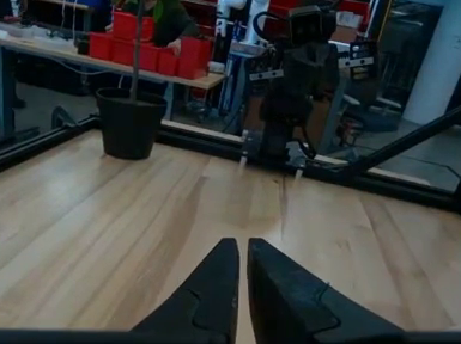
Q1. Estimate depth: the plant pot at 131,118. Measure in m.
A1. 0.623 metres

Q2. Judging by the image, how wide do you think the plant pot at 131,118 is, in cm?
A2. 9.6 centimetres

